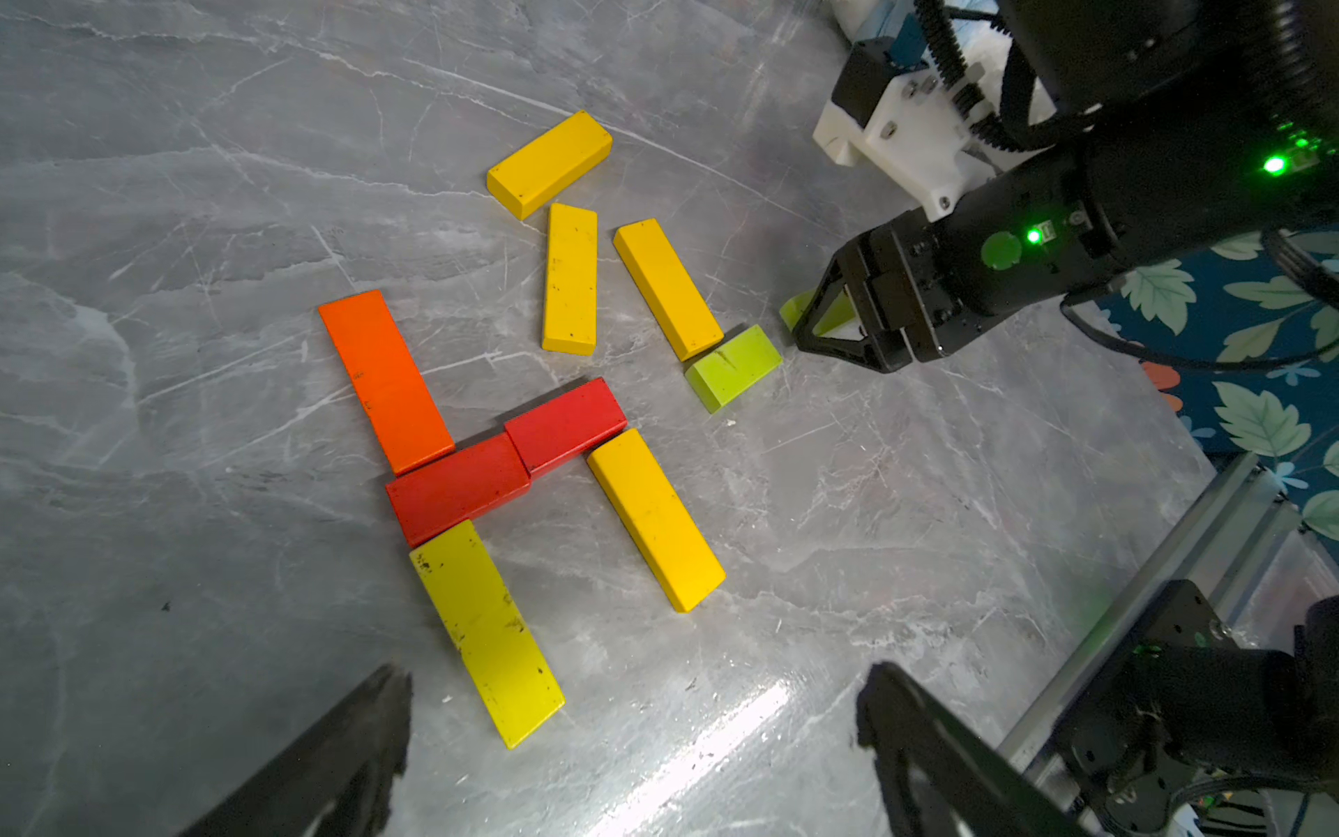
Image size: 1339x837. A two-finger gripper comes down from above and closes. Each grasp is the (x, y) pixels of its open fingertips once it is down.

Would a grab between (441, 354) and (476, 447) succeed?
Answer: No

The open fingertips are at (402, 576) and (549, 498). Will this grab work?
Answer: Yes

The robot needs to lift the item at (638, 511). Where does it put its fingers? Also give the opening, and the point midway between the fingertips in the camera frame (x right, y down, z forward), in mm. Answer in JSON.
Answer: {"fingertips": [[477, 411], [519, 532]], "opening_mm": 64, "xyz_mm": [-76, 24, 240]}

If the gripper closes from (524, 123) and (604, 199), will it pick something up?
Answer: Yes

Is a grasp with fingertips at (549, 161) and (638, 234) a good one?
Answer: No

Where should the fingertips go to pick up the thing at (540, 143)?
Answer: [[524, 142], [582, 196]]

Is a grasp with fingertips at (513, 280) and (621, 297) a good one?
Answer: Yes

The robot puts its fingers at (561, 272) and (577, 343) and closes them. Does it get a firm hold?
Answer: No

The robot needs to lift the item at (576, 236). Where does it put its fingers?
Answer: [[528, 276], [610, 289]]

